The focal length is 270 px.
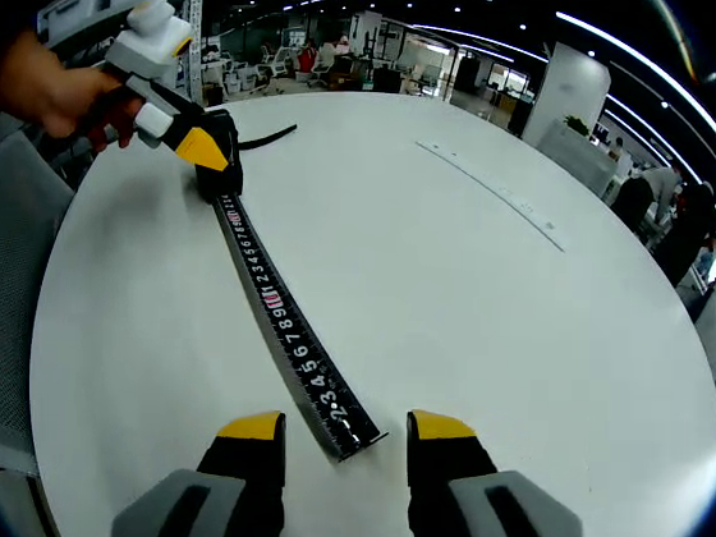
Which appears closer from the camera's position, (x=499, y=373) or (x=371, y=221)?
(x=499, y=373)

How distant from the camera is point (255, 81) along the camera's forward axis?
3.68 metres

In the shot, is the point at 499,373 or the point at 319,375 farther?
the point at 499,373

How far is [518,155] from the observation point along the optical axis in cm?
57.9

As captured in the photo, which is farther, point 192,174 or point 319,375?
point 192,174

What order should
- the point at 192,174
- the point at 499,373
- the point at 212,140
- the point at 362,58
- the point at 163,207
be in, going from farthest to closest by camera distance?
the point at 362,58 → the point at 192,174 → the point at 163,207 → the point at 212,140 → the point at 499,373

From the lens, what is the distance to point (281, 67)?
147.77 inches

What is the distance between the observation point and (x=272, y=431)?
8.2cm

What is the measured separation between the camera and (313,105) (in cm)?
54.0

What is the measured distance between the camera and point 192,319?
15.1 centimetres

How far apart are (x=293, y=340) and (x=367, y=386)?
0.162 ft

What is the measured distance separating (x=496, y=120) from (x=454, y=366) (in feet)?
18.31

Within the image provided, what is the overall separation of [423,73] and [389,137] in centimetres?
565.7

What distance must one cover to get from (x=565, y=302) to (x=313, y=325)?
253 millimetres

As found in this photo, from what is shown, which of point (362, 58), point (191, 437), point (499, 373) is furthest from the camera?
point (362, 58)

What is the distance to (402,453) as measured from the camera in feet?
0.39

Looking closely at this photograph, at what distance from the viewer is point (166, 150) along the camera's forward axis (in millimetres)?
335

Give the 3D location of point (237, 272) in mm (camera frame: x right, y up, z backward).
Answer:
(-88, -2, -182)

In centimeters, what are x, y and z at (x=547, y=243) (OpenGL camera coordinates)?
(25.1, 3.7, -29.2)

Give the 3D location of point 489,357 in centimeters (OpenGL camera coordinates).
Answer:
(9.3, -6.1, -16.6)

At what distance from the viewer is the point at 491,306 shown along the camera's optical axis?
0.20 metres

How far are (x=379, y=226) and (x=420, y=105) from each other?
0.72m

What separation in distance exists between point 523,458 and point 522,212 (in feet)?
1.05
